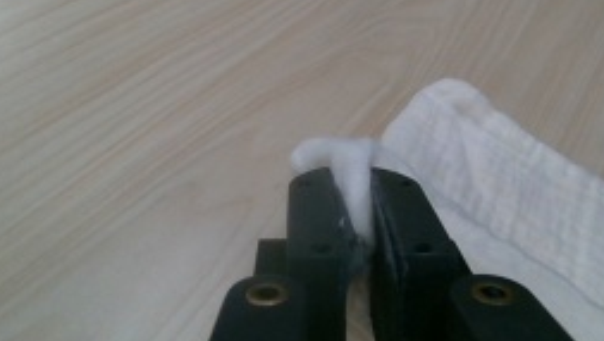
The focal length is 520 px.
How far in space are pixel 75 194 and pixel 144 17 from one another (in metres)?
0.11

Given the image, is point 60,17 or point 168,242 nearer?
point 168,242

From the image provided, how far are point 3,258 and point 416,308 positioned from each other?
0.16 m

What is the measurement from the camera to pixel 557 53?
33.8 centimetres

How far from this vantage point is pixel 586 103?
316mm

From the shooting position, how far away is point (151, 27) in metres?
0.26

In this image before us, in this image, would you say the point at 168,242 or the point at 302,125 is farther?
the point at 302,125

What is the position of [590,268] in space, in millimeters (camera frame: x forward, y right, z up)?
(228, 128, -44)

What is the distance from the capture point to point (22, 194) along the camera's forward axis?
0.19 meters

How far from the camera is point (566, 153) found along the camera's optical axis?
0.29m

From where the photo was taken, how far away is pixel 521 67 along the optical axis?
31.9cm

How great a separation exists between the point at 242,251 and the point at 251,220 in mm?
15

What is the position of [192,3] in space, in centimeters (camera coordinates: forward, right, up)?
(27.4, -5.8, 8.8)

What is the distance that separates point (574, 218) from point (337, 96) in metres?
0.12

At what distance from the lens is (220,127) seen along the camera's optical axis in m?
0.23

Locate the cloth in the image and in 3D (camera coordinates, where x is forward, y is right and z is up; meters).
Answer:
(509, 191), at (0.227, 0.091, -0.009)

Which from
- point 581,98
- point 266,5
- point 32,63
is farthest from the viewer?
point 581,98

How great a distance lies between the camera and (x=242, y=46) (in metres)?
0.27
